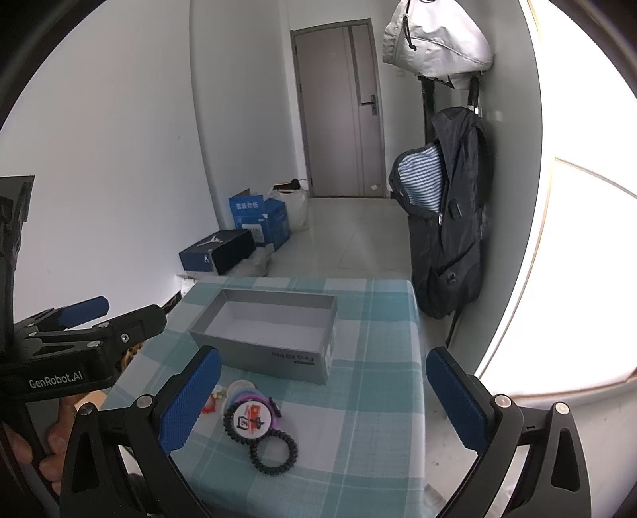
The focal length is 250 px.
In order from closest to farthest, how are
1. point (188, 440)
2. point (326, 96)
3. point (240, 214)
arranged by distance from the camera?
point (188, 440) < point (240, 214) < point (326, 96)

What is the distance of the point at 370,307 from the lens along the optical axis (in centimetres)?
38.1

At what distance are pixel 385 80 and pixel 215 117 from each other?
1607 mm

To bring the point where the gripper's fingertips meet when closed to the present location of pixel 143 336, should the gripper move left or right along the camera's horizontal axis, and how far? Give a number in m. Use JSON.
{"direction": "left", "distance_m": 0.104}

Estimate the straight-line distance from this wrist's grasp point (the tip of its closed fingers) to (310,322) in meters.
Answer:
0.227

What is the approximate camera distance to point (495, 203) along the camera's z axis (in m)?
0.384

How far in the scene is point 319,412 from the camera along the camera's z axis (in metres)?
0.244

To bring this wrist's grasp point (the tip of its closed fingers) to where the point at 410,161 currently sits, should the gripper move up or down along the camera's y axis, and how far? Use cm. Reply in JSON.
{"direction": "up", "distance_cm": 26.0}

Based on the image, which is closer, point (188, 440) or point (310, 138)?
point (188, 440)

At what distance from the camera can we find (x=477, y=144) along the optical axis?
356 millimetres

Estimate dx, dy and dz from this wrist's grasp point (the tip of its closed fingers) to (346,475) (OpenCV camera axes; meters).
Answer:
(0.020, 0.154, 0.048)

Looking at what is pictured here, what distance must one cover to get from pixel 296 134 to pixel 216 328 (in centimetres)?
245.4

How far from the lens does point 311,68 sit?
1.830 metres

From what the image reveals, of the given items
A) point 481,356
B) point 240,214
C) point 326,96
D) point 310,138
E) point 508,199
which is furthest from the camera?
point 310,138

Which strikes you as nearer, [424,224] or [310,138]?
[424,224]

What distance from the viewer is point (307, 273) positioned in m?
1.314

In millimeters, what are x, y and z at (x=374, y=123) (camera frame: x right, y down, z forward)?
(480, -1481, 2015)

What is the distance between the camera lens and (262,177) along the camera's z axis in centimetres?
181.7

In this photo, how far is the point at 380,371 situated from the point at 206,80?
1.706 meters

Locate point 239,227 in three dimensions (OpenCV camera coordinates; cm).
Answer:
(-56.8, -32.0, 153.0)

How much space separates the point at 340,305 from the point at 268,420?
223 millimetres

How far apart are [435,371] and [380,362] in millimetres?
211

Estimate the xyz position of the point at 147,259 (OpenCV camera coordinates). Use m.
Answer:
(-0.837, -0.079, 0.933)

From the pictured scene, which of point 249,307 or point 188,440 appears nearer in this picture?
point 188,440

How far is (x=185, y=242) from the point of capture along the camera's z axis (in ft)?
3.801

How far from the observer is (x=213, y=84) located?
1083 mm

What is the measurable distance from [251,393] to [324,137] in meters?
2.535
